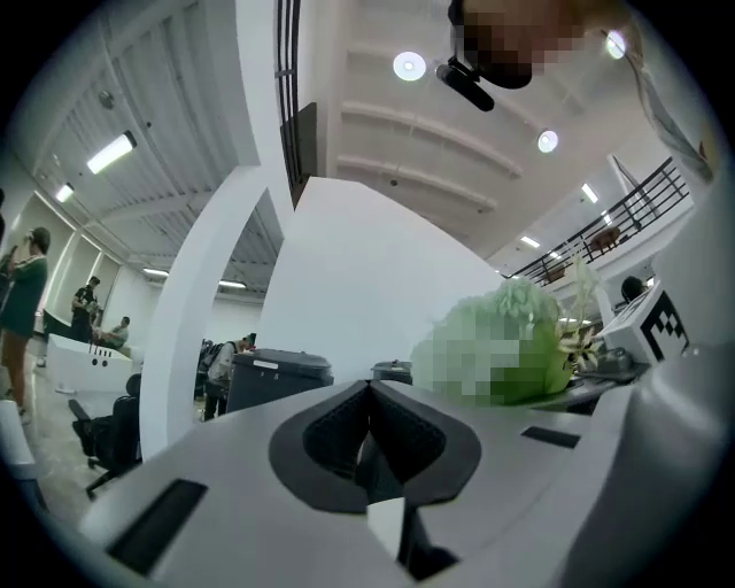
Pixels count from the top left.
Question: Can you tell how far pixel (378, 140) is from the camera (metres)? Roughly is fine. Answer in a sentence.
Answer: The camera sees pixel (378, 140) at a depth of 3.59 metres.

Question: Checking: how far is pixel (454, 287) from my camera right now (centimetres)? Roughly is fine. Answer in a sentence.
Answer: Pixel (454, 287) sits 203 centimetres from the camera.

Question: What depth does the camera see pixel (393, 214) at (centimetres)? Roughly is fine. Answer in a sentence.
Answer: Pixel (393, 214) sits 229 centimetres from the camera.

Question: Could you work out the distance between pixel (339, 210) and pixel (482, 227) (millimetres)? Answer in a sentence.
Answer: The straight-line distance between pixel (339, 210) and pixel (482, 227) is 5835 millimetres.

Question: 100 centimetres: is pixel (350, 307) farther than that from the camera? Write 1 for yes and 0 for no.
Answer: 1

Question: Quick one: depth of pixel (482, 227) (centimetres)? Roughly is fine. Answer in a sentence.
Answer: Seen from the camera, pixel (482, 227) lies at a depth of 542 centimetres.

